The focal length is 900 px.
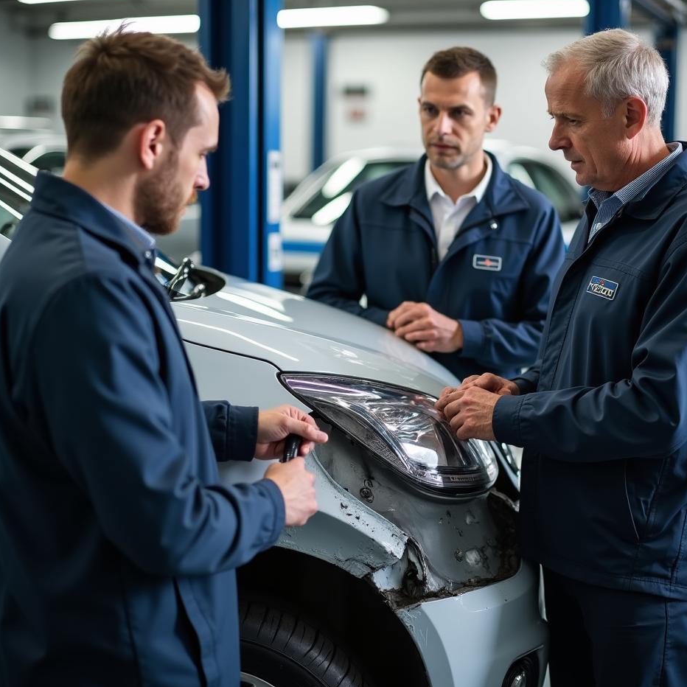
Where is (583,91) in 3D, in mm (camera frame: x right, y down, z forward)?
(499, -524, 1877)

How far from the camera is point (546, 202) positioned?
287 cm

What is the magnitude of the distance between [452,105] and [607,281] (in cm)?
115

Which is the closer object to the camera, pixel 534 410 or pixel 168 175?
pixel 168 175

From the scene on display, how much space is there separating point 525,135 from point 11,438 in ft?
54.9

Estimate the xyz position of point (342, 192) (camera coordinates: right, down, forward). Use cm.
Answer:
(-1, -142, 845)

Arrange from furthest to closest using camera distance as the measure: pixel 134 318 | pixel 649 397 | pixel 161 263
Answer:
pixel 161 263 → pixel 649 397 → pixel 134 318

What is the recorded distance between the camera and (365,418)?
1.84 m

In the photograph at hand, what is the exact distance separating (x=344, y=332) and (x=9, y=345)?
1142mm

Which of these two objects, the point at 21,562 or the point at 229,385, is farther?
the point at 229,385

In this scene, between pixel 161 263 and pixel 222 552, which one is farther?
pixel 161 263

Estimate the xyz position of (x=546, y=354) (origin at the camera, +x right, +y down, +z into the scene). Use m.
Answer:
(0.46, 0.03, 2.04)

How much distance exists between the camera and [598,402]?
1.77 m

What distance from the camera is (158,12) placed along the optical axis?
17.5m

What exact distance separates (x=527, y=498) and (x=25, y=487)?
114 cm

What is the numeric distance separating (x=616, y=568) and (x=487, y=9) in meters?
14.2

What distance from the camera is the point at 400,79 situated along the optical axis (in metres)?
17.6

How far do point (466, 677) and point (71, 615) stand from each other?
3.02 feet

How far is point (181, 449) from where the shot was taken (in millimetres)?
1221

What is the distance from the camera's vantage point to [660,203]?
1.84 m

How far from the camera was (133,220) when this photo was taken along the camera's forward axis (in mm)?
1311

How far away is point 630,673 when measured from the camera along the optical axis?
189cm

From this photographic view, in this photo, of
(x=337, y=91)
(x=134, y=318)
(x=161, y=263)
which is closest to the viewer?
(x=134, y=318)
